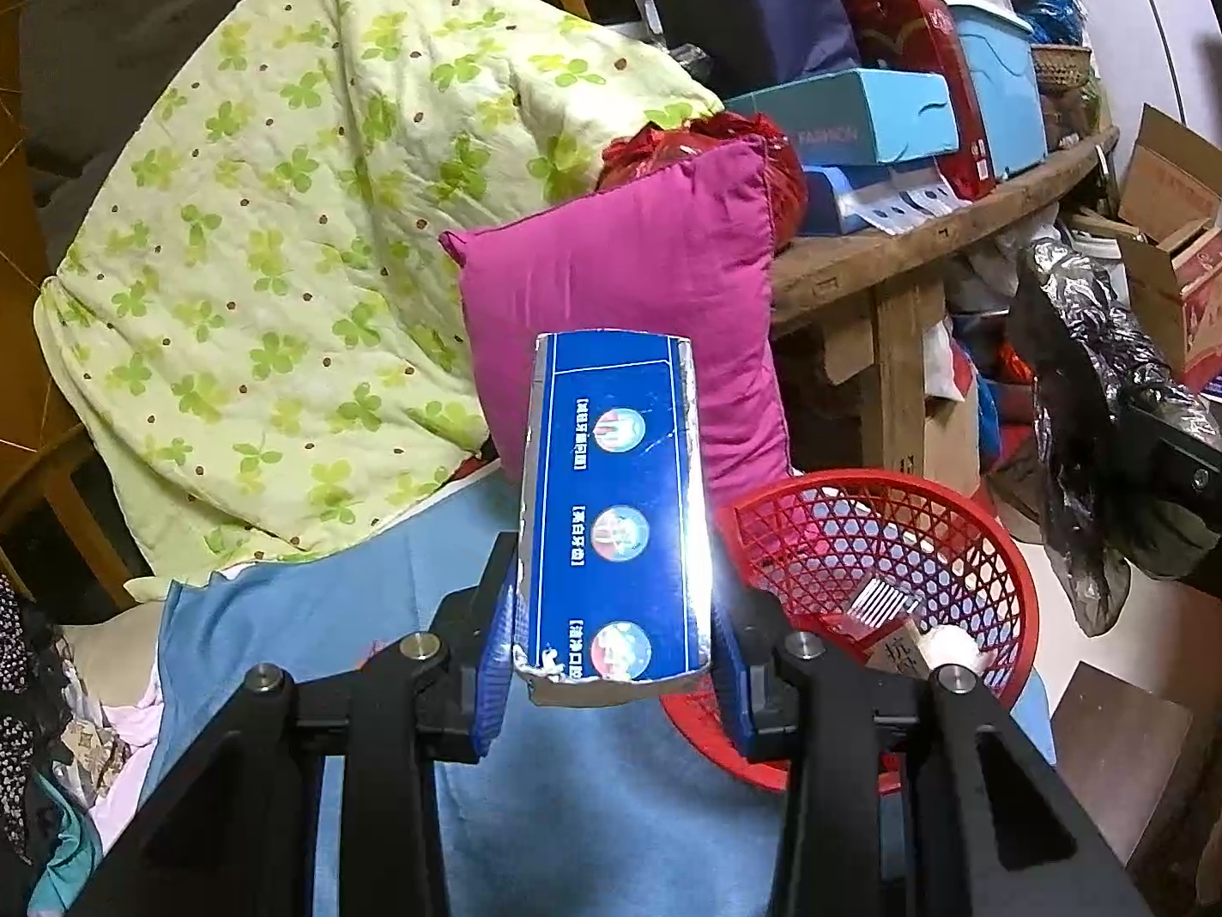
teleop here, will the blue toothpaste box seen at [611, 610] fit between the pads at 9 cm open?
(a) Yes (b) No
(a) Yes
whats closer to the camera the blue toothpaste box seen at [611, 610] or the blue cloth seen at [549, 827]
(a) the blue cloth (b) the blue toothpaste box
(b) the blue toothpaste box
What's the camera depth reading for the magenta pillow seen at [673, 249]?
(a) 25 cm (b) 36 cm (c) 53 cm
(b) 36 cm
